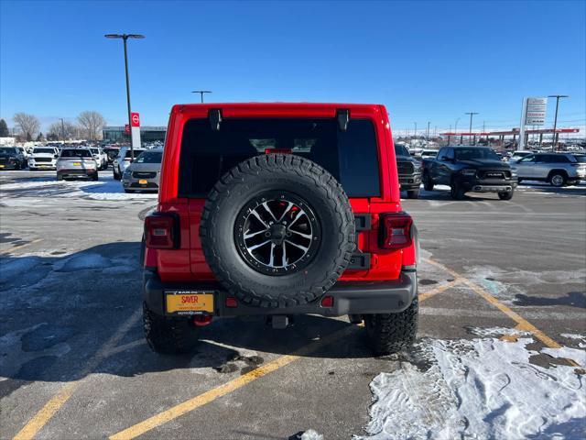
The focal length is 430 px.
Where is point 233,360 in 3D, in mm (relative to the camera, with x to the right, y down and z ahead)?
(-499, 1168, 3611)

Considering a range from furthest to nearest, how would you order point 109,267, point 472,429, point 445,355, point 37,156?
point 37,156 → point 109,267 → point 445,355 → point 472,429

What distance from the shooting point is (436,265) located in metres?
6.70

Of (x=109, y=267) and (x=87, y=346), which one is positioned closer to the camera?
(x=87, y=346)

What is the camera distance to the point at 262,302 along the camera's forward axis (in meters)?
2.75

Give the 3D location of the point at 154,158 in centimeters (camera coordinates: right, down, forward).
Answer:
(-537, -239, 1683)

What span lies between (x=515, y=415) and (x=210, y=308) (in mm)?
2056

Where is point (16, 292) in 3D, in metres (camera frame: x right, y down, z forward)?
(-3.33, 0.88, 5.24)

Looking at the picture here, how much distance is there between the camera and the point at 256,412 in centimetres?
288

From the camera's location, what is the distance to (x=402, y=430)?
8.68 feet

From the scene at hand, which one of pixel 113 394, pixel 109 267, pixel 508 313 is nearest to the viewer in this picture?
pixel 113 394

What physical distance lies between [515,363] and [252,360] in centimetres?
212

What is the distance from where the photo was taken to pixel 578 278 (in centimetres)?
604

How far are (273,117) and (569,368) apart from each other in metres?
2.99

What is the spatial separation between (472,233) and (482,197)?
8535 millimetres

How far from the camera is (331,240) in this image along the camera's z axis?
8.87 feet

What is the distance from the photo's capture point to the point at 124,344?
3.91 metres

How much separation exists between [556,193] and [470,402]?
1915cm

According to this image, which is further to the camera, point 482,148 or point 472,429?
point 482,148

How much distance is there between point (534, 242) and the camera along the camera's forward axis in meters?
8.49

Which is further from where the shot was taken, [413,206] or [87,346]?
[413,206]

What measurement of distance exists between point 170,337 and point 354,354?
5.05ft

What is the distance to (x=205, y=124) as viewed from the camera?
123 inches
